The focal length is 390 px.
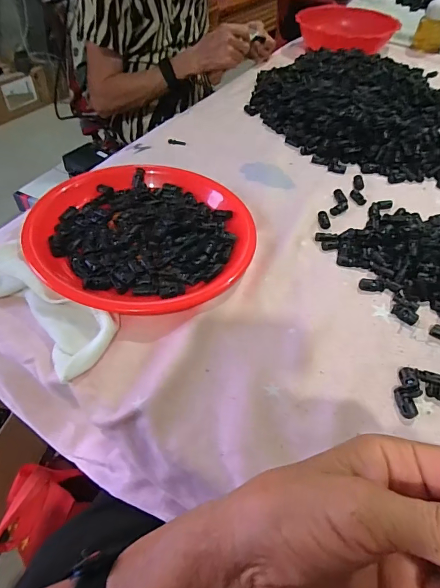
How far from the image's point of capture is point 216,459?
1.014 ft

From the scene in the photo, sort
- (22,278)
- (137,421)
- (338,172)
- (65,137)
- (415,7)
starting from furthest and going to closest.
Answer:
(65,137), (415,7), (338,172), (22,278), (137,421)

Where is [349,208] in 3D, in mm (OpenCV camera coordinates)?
(179, -118, 532)

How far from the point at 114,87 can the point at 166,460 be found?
81.6cm

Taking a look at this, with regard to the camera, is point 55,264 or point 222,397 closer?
point 222,397

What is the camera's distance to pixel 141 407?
0.328 m

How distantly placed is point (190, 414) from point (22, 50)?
1.690 metres

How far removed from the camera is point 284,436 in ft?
1.065

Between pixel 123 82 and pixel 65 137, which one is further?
pixel 65 137

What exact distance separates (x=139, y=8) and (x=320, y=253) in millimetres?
665

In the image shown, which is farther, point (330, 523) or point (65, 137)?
point (65, 137)

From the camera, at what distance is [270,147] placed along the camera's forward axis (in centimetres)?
63.1

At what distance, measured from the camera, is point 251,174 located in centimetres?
57.6

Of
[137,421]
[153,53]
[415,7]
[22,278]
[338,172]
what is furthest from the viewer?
[415,7]

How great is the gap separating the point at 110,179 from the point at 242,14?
4.864 feet

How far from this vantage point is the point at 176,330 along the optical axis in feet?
1.262

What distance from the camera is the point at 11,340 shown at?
0.372 meters

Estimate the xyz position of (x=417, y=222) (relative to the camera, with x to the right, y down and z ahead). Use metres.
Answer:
(0.253, -0.092, 0.493)

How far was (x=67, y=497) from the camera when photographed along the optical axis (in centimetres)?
57.6

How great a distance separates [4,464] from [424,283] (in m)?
0.674

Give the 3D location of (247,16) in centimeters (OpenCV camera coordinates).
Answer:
(11.2, -113.0, 157.3)

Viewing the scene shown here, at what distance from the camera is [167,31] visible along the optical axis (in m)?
0.833

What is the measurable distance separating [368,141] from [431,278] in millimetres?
281
